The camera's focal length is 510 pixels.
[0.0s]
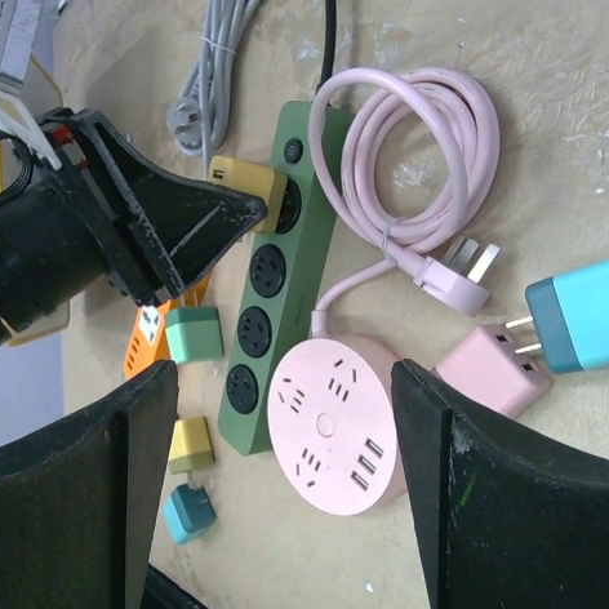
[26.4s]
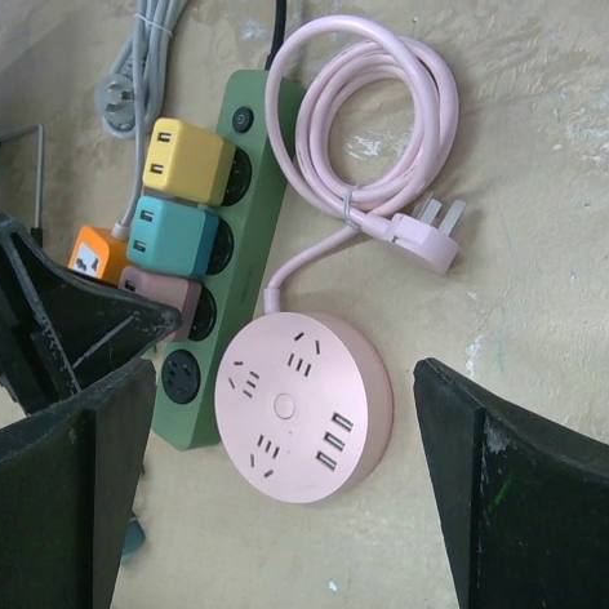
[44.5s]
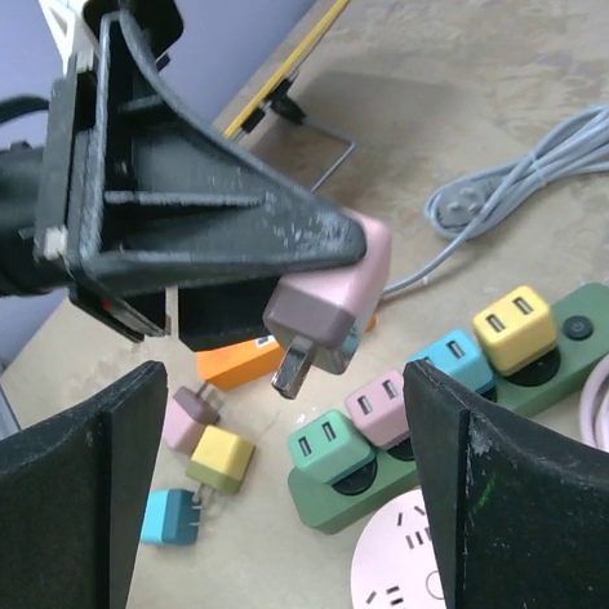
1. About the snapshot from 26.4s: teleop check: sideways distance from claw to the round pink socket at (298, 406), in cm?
right by 0.7 centimeters
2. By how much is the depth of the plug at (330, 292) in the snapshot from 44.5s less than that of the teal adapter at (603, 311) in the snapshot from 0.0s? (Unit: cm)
4.9 centimeters
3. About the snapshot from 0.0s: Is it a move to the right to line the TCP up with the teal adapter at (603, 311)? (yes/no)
yes
